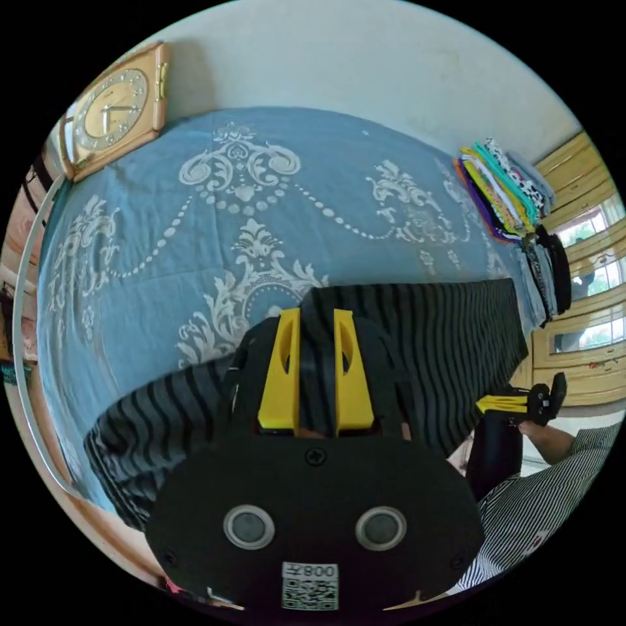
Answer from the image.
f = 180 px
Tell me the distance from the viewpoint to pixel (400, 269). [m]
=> 0.371 metres
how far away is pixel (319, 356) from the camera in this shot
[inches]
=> 9.8 inches
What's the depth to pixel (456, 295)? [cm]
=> 34.0 centimetres
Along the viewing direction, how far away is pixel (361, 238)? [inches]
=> 13.9 inches
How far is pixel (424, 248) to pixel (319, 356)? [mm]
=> 393 millimetres
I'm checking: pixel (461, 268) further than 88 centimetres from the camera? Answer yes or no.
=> no
